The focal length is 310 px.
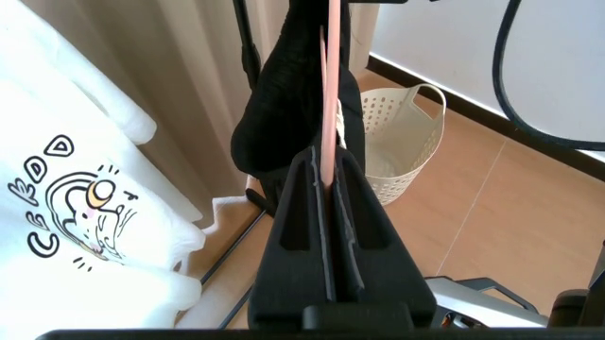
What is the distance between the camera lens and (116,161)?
527 millimetres

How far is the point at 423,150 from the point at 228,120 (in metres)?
0.725

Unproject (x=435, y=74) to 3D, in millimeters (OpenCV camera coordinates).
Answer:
(617, -470, 1448)

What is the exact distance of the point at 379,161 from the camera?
136.7 centimetres

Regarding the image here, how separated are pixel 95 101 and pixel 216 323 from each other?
2.805 feet

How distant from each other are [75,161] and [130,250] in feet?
0.750

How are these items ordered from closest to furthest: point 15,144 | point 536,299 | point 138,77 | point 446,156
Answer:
point 15,144
point 138,77
point 536,299
point 446,156

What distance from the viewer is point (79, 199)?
0.462 m

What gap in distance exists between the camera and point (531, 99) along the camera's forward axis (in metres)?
1.244

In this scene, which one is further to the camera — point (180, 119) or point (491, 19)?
point (491, 19)

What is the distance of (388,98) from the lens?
1206mm

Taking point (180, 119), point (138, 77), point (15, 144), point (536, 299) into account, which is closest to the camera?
point (15, 144)

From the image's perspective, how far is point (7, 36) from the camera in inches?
14.65

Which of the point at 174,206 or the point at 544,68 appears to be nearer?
the point at 174,206

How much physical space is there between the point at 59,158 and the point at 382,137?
3.831ft

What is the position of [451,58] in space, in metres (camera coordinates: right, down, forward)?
(0.644, -0.508, 1.344)

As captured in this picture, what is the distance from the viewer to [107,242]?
0.524 meters

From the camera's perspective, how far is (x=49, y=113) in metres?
0.398

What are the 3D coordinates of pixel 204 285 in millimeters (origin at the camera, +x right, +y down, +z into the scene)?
(-367, 414, 1126)

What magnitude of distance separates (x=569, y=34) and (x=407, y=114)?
56.7 cm

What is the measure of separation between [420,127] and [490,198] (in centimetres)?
44.7

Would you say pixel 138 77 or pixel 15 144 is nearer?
pixel 15 144

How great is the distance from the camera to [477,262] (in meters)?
1.156
